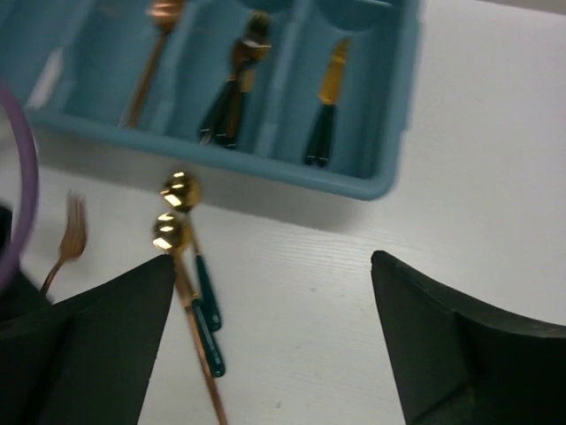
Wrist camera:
If the gripper and the green handle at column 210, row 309 were listed in the camera's left-to-right order, would the green handle come first?
Answer: yes
Which way should the tray at column 73, row 55 be pushed to move it toward the middle of the photo, right or left?
Answer: right
